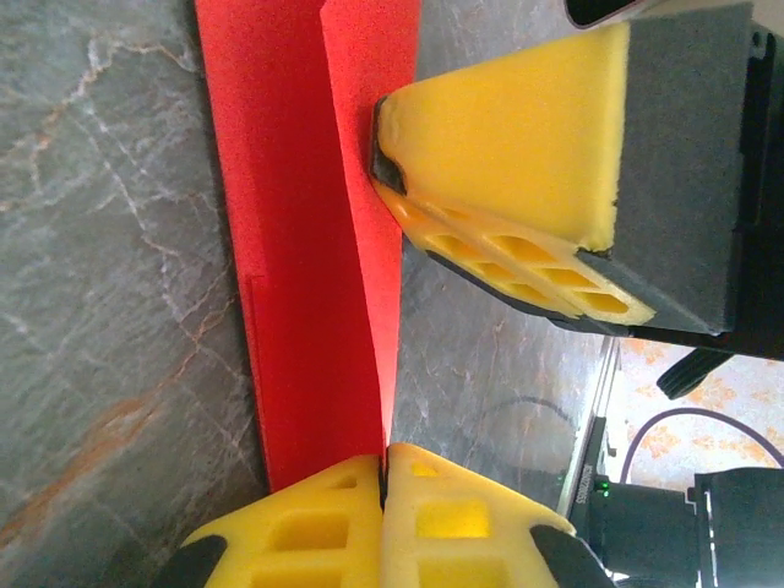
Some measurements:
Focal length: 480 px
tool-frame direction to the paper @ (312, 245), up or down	Up.
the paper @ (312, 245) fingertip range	5 centimetres.
